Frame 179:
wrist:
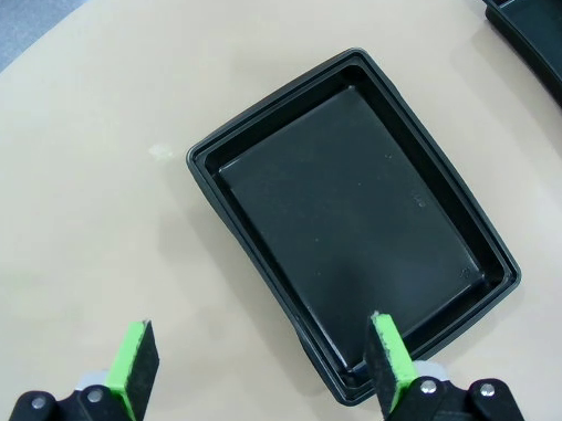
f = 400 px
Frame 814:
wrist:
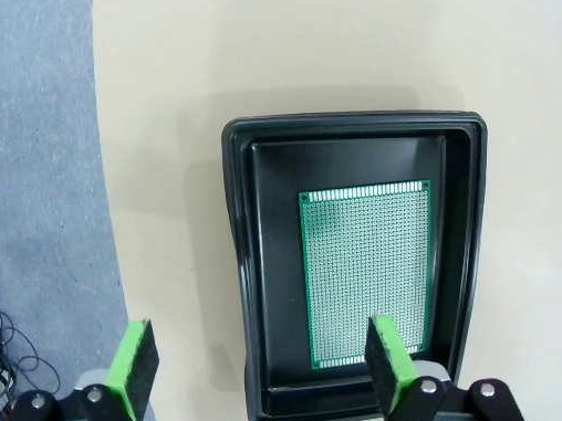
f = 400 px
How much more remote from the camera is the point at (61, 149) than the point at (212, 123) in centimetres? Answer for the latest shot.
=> About 78.5 centimetres
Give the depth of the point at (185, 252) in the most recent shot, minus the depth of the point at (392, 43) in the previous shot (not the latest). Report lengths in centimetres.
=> -5.3 centimetres
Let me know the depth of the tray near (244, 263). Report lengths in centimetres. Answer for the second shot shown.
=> About 19.6 centimetres
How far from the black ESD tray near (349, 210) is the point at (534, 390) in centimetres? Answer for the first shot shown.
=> About 19.7 centimetres
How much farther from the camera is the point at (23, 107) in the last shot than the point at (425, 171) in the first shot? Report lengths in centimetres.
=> 69.9 centimetres
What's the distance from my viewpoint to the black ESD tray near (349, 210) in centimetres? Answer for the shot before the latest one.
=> About 25.9 centimetres
